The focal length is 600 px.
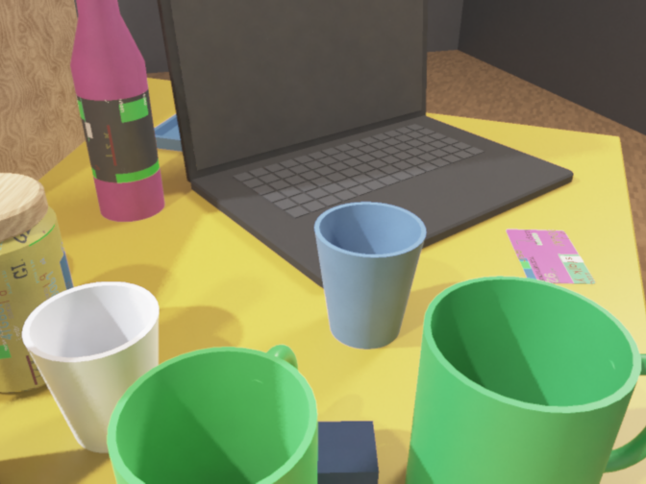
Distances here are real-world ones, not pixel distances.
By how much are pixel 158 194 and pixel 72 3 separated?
283 millimetres

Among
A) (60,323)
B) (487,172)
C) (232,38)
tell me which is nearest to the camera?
(60,323)

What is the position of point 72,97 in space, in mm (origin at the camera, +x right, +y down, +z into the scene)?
(-287, -166, 698)

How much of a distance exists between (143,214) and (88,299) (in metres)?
0.230

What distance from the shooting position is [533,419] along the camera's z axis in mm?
221

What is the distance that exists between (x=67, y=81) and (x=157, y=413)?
541 mm

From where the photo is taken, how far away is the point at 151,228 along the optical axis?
21.76 inches

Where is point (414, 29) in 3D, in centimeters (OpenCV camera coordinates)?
(11.1, -25.8, 73.1)

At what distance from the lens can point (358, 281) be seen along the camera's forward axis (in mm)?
374

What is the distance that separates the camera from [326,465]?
0.291m

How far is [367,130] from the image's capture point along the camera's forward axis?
737 mm

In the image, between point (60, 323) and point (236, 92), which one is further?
point (236, 92)

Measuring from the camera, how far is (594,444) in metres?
0.231

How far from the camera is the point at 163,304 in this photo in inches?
17.85

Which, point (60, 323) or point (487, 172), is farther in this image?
point (487, 172)

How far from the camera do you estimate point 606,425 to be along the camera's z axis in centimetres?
22.9

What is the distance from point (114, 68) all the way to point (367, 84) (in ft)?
1.035
